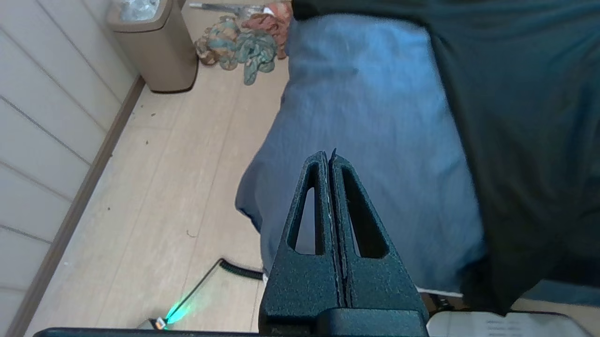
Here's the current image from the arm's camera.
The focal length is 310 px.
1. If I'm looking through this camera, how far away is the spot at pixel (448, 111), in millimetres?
336 millimetres
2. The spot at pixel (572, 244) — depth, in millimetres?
321 millimetres
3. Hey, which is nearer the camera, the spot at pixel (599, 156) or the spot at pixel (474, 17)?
the spot at pixel (599, 156)
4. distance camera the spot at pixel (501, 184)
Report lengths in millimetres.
315 millimetres
